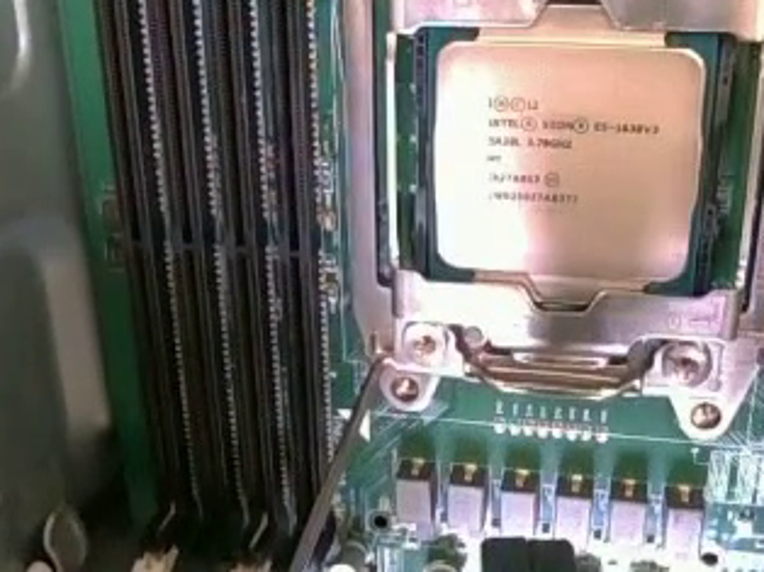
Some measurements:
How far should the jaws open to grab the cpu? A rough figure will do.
45 millimetres.
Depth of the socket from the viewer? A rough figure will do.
171 millimetres.
